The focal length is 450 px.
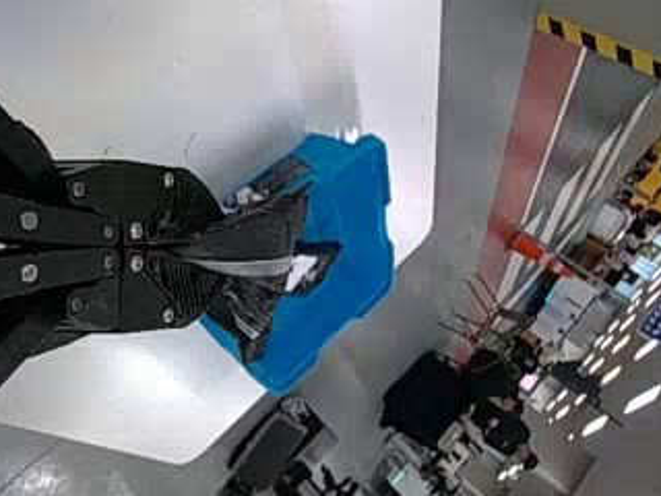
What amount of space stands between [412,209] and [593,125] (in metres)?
4.698

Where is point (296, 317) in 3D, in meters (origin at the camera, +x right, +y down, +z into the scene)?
(-0.047, 0.099, 0.645)

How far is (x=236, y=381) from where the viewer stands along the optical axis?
0.670 metres

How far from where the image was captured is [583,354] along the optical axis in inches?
331.78

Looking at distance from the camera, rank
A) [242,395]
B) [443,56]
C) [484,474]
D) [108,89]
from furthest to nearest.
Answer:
[484,474] > [443,56] > [242,395] > [108,89]

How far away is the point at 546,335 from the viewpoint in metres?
7.862

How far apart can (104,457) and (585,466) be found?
7115 millimetres

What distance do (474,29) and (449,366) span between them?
369.0 cm

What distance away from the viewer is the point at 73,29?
273 millimetres

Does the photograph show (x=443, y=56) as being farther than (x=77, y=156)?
Yes

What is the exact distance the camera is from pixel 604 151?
18.433 feet

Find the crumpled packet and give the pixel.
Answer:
(261, 232)

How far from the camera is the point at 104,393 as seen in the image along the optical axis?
19.04 inches

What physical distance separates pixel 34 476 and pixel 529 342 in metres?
7.868

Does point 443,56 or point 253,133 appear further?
point 443,56

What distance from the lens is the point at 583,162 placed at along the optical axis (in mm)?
5144

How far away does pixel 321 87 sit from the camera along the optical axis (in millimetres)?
437

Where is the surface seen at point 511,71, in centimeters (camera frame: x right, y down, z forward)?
(105.3, -103.1, 251.5)
